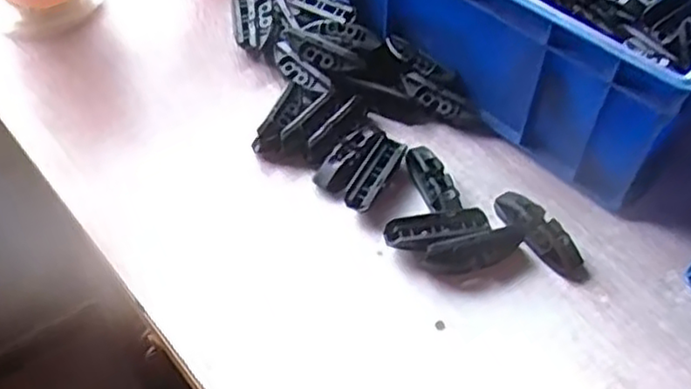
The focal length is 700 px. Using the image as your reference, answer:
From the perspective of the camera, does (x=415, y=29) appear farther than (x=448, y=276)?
Yes

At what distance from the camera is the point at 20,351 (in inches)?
48.26

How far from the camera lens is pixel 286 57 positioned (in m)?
0.571

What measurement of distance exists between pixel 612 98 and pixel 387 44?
193 mm

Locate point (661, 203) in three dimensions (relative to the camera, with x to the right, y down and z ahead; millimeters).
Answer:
(231, 7, 508)

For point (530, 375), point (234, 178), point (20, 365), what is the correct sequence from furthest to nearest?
point (20, 365) > point (234, 178) > point (530, 375)

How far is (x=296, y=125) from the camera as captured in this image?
522mm

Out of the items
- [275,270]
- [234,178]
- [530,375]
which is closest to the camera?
[530,375]

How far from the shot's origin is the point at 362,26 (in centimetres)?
58.4

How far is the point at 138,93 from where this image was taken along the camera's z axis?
0.595 metres

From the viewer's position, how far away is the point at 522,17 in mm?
464

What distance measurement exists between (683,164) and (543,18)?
0.153 m

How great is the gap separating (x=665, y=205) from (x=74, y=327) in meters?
1.045

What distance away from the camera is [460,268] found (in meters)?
0.458

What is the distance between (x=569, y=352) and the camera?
0.433m

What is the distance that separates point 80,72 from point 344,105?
24.1 centimetres

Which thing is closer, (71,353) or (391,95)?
(391,95)

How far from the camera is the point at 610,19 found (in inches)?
24.40

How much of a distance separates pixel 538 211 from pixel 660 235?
0.300 ft

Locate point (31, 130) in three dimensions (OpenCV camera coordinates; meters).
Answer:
(-0.245, -0.050, 0.543)

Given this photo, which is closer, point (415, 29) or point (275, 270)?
point (275, 270)

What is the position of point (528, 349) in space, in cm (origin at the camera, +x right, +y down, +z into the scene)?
(11.4, 9.6, 43.3)

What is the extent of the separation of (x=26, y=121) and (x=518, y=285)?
1.288 ft
